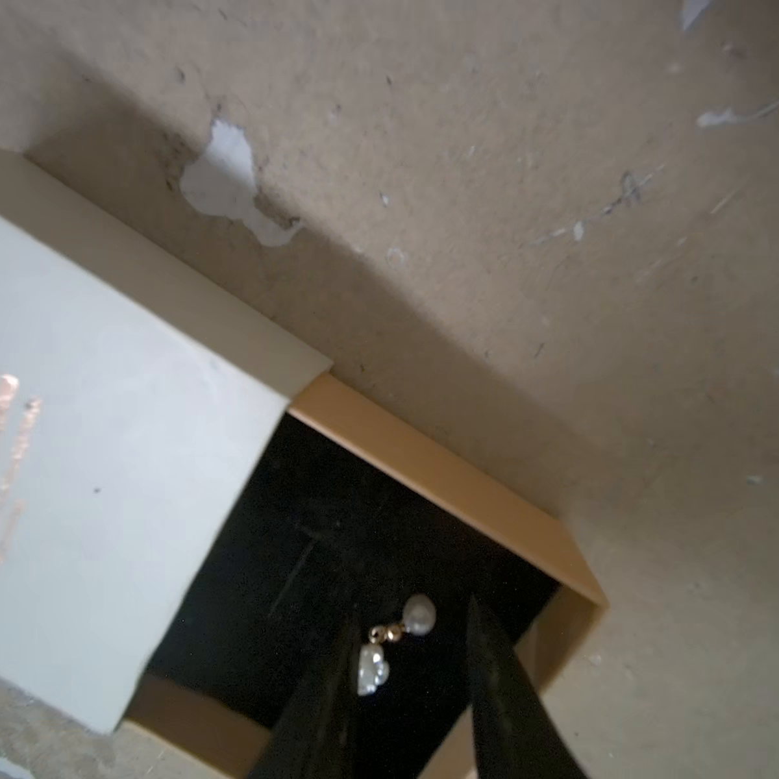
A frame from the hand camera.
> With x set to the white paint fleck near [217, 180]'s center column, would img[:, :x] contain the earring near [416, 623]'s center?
No.
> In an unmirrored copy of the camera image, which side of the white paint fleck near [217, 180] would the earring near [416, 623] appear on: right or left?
Right.
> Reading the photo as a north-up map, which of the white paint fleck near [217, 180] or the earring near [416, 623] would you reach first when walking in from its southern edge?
The earring.
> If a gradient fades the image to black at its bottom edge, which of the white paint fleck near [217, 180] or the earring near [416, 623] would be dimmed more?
The earring.
